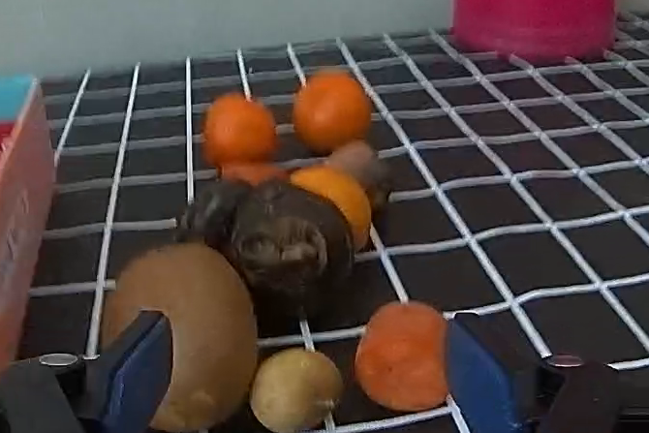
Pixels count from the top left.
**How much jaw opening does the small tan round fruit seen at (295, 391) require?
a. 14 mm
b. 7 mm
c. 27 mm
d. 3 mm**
c

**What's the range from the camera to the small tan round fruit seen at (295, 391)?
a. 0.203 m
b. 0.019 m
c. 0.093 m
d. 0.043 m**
a

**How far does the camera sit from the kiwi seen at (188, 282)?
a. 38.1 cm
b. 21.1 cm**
b

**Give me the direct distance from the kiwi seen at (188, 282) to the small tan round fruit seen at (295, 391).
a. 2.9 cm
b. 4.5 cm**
b

